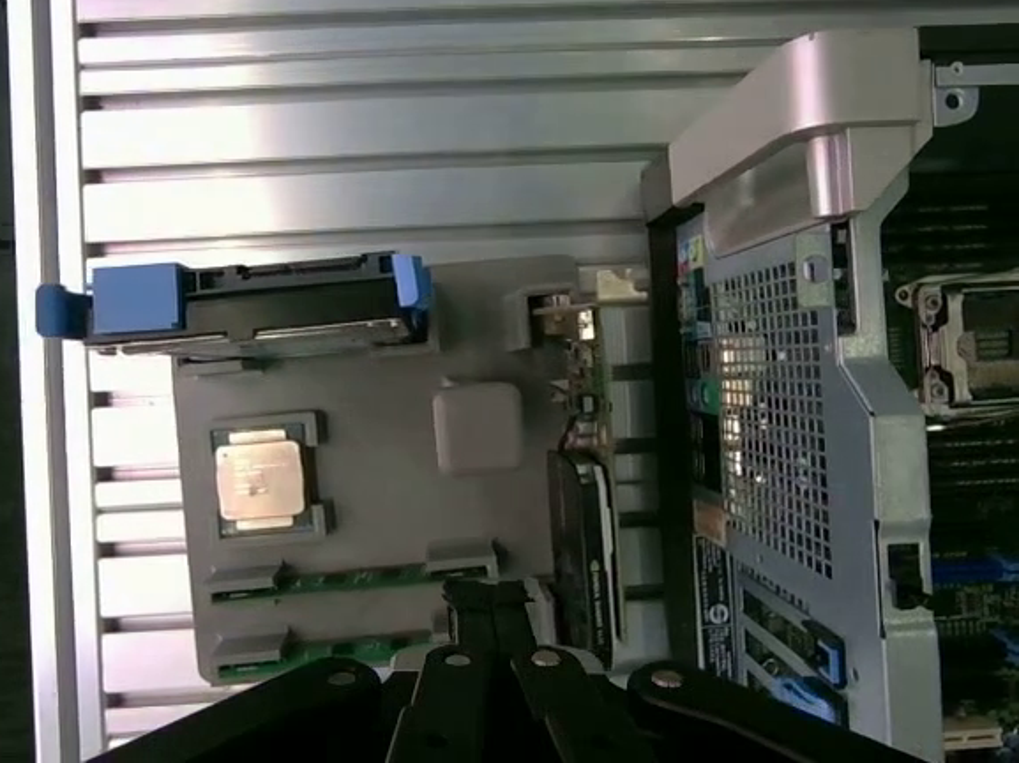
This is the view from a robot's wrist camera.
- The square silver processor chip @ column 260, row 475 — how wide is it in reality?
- 0.043 metres
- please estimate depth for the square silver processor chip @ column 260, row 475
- 0.348 metres
